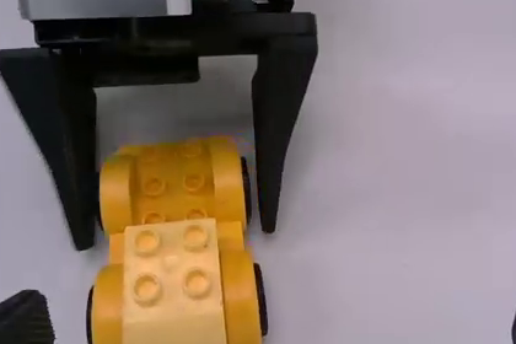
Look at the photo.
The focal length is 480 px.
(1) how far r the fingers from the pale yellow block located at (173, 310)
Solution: 7.3 cm
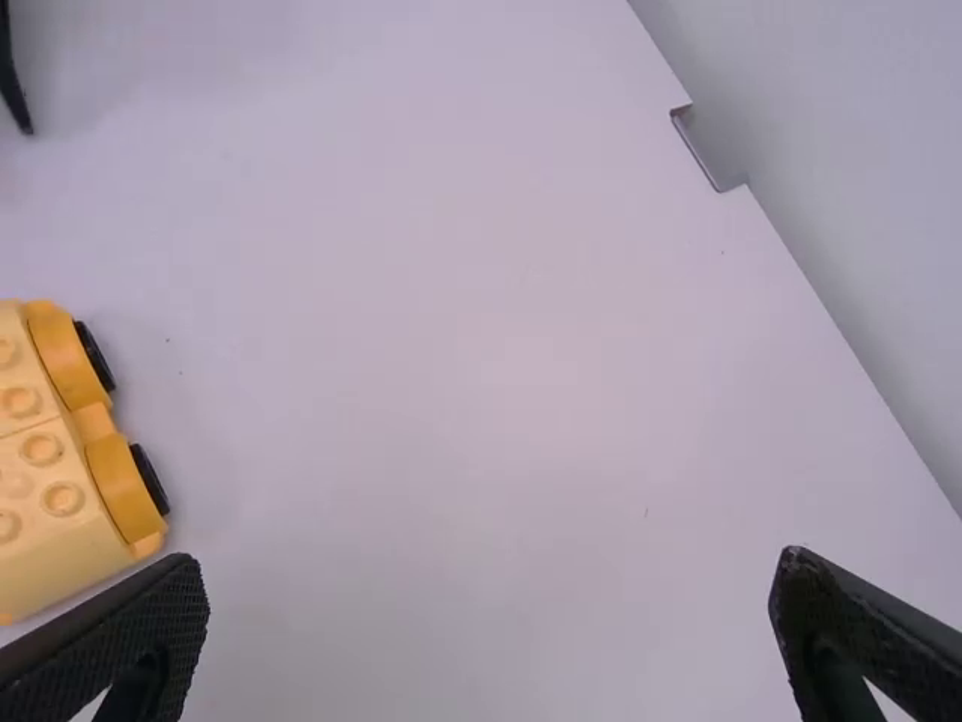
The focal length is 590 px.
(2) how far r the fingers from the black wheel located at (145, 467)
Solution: 15.2 cm
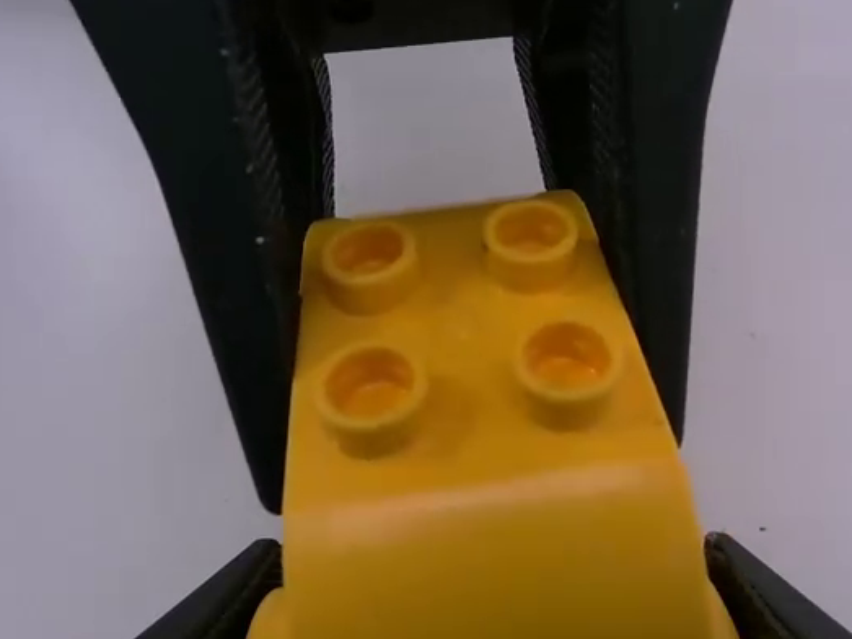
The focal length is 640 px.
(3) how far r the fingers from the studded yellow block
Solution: 4.1 cm
